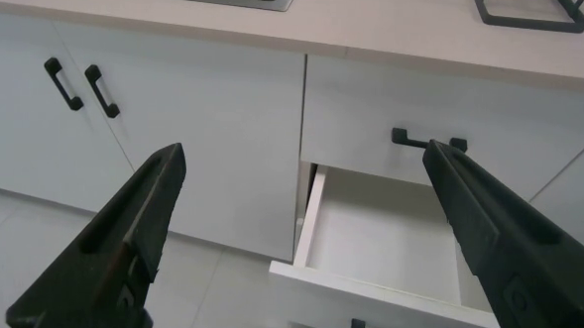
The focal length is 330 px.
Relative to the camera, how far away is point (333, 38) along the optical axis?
411mm

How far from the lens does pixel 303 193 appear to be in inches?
25.04

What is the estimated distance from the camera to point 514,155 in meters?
0.46

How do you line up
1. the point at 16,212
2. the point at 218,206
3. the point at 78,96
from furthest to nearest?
the point at 16,212
the point at 218,206
the point at 78,96

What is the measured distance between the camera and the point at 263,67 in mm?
453

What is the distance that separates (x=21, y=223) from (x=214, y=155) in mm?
824

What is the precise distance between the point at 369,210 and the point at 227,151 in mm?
328

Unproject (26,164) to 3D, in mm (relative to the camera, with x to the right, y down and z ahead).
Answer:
(-719, 3, 849)

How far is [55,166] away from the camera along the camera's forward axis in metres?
0.81

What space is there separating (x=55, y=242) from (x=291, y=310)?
83.8 cm

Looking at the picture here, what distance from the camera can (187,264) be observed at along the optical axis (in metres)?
0.92

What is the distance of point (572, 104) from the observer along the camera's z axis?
39.3 centimetres

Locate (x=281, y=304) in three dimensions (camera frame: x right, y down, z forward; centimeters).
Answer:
(-1.9, 22.9, 52.4)

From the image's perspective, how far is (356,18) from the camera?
432 mm

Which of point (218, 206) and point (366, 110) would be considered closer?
point (366, 110)

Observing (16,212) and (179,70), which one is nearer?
(179,70)

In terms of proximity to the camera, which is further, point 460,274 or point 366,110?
point 460,274

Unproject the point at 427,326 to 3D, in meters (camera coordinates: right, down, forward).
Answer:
(0.179, 0.215, 0.431)

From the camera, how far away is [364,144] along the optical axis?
0.51 m

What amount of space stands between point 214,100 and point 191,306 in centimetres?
60.7

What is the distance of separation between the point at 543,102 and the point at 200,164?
0.56m

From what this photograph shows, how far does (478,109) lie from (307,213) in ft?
0.94

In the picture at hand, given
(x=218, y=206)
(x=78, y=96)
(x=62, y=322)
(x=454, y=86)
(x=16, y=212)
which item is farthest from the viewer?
(x=16, y=212)
